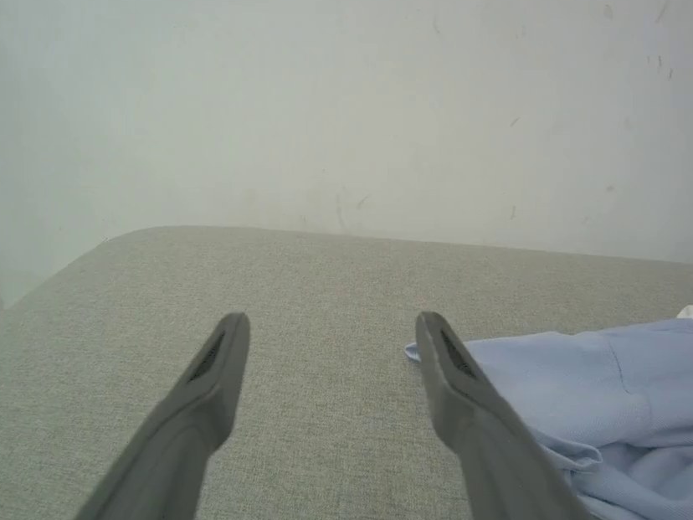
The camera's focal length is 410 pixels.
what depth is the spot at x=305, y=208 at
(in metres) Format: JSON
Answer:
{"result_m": 0.670}
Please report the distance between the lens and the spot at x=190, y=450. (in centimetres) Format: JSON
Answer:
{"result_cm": 6.9}
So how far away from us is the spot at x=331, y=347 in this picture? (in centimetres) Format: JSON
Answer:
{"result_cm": 29.7}
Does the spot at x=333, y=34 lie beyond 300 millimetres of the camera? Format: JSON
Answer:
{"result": true}
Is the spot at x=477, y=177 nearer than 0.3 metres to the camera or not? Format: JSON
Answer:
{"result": false}
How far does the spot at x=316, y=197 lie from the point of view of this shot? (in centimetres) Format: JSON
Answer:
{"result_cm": 65.9}
